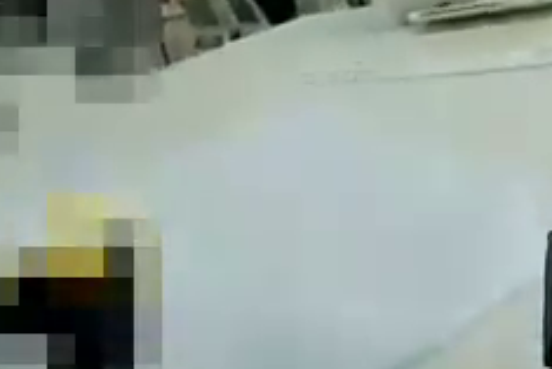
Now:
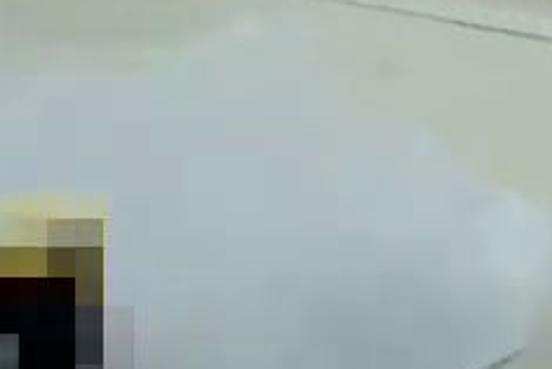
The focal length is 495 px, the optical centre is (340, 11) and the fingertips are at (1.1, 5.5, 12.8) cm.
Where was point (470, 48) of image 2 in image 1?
[465, 90]
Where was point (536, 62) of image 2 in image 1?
[522, 86]
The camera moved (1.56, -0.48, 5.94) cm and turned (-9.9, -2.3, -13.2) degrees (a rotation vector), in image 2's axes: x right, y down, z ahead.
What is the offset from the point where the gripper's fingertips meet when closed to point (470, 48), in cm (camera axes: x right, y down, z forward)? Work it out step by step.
Same point in image 1: (465, 90)
Lens distortion: too large to triangulate
Depth ≈ 31.9 cm
Right of the camera ≈ 8.6 cm
Down from the camera ≈ 2.4 cm
From the fingertips = (right, down, depth) - fingertips = (8.6, 2.4, 31.9) - (1.1, 5.5, 12.8) = (7.5, -3.1, 19.1) cm
If I closed now, would that point be between the fingertips? no
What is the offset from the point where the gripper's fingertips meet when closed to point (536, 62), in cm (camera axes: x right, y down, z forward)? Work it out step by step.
Same point in image 1: (522, 86)
Lens distortion: too large to triangulate
Depth ≈ 29.0 cm
Right of the camera ≈ 12.2 cm
Down from the camera ≈ 3.2 cm
From the fingertips = (right, down, depth) - fingertips = (12.2, 3.2, 29.0) - (1.1, 5.5, 12.8) = (11.1, -2.3, 16.2) cm
If I closed now, would that point be between the fingertips? no
